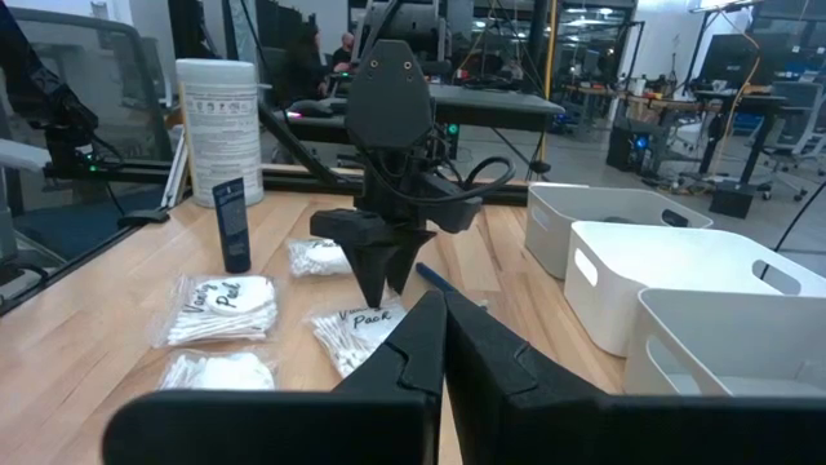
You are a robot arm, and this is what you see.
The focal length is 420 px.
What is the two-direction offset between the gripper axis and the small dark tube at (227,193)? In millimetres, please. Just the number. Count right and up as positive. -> -201, -55
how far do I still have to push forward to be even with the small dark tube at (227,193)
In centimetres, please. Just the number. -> 32.5
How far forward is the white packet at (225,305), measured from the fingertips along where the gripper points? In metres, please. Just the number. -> 0.220
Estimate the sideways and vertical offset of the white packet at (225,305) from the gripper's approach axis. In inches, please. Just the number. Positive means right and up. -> -6.7, -5.0
